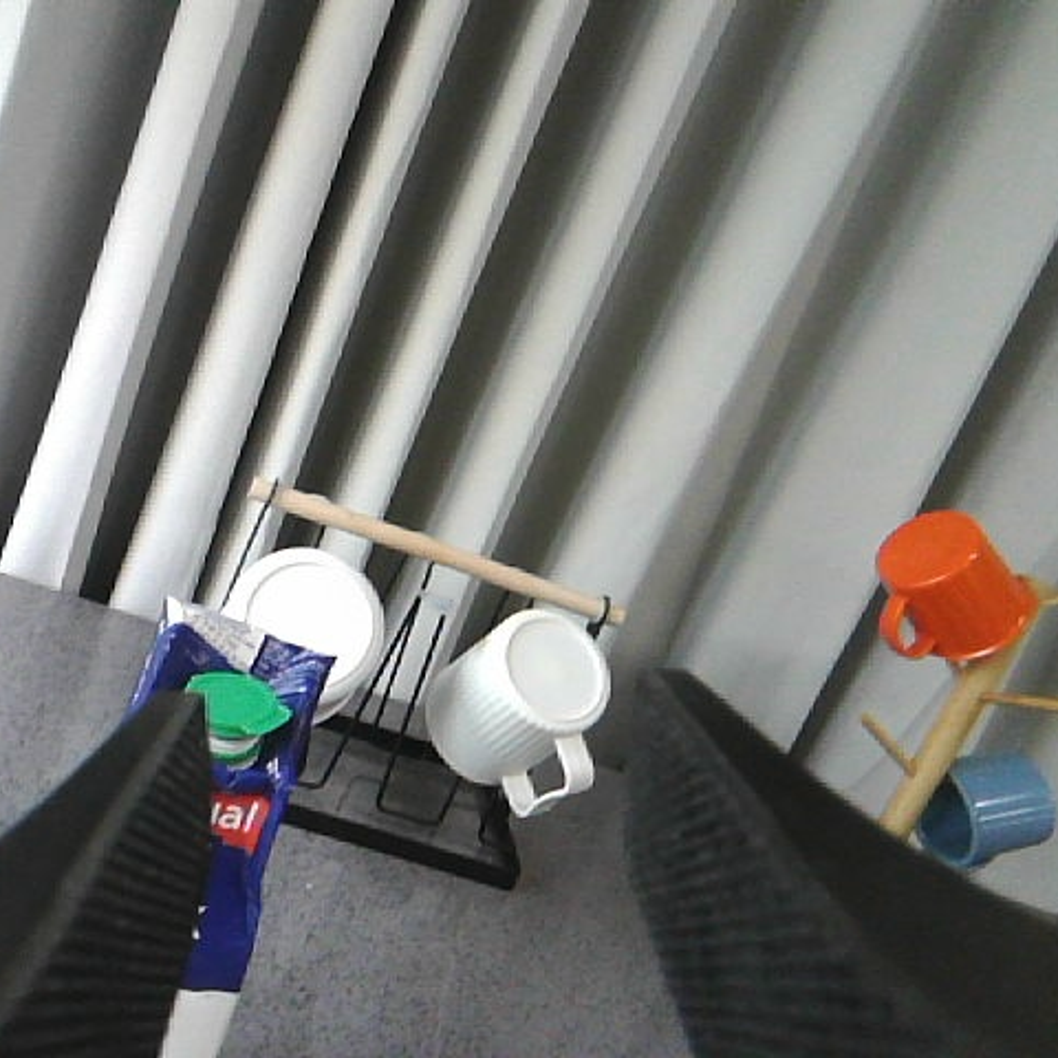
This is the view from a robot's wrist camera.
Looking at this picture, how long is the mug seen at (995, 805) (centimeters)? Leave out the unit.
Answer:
9.2
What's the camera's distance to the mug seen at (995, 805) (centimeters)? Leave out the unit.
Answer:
73.2
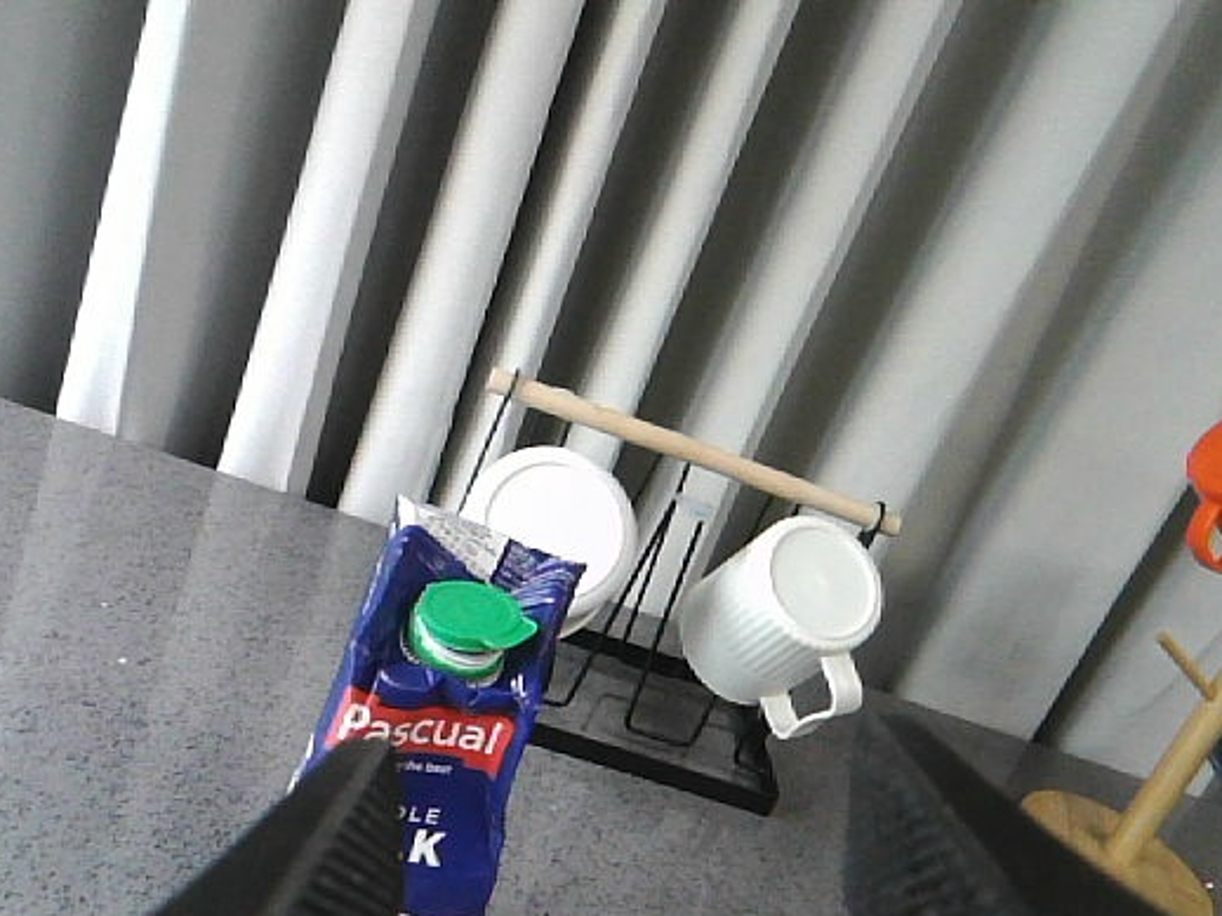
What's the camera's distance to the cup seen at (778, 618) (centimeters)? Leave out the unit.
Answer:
58.5
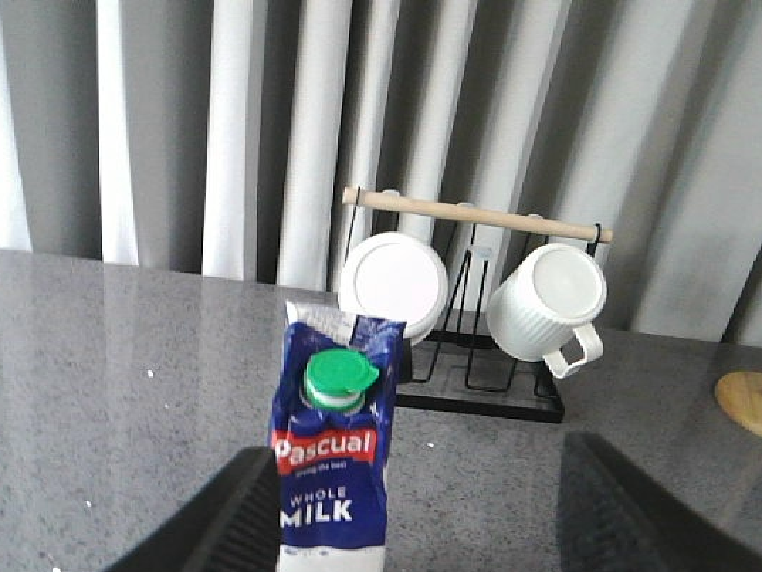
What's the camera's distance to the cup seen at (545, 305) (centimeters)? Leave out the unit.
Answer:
57.6
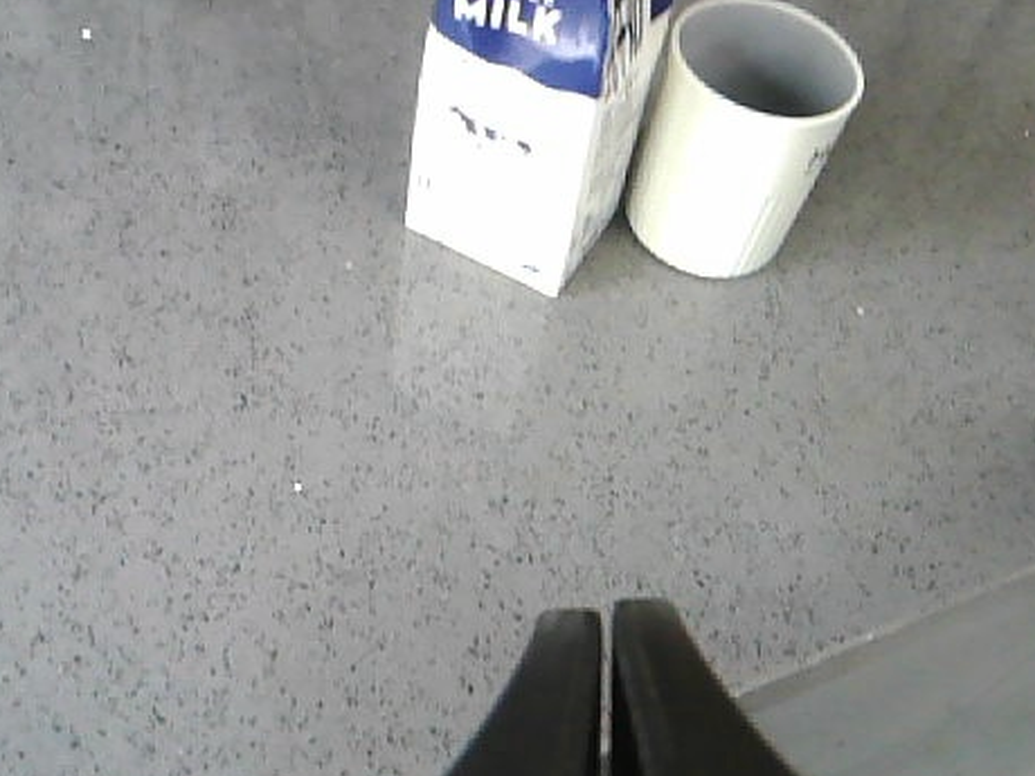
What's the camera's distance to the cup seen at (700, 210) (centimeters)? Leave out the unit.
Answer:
47.3
